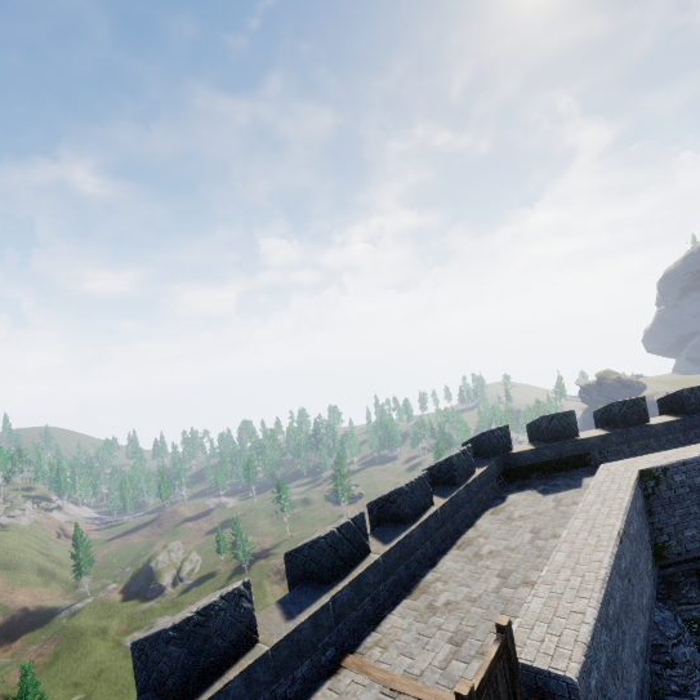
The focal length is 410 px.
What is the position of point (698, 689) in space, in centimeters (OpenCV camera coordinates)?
(864, 846, 972)

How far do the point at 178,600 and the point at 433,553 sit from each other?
74812mm

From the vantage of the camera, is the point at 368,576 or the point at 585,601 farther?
the point at 368,576

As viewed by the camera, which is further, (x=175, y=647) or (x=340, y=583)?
(x=340, y=583)

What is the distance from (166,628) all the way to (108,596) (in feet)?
281

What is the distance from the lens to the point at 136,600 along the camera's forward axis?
70288 millimetres

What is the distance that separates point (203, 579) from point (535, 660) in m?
83.1

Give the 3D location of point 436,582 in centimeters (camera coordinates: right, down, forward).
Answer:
(195, 522, 901)

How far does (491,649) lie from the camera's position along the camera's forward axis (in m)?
4.11

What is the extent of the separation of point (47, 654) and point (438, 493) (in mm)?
75923

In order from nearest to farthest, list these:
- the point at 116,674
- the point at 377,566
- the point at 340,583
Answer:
the point at 340,583
the point at 377,566
the point at 116,674

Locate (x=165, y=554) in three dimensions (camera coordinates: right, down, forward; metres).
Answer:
(-34.25, 38.88, 78.11)

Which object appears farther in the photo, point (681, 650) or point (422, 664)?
point (681, 650)

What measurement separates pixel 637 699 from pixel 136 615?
79.3 meters

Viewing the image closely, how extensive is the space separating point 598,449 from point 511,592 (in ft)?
29.9

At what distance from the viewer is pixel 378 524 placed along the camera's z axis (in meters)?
10.4

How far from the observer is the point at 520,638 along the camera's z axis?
5.38 m

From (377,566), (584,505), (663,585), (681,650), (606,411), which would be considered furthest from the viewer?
(606,411)

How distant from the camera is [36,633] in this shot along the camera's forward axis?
6598 cm

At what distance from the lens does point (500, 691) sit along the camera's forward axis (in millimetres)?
4059

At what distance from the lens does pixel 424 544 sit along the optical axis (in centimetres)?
979

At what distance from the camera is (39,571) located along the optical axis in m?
81.3

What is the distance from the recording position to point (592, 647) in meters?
5.20
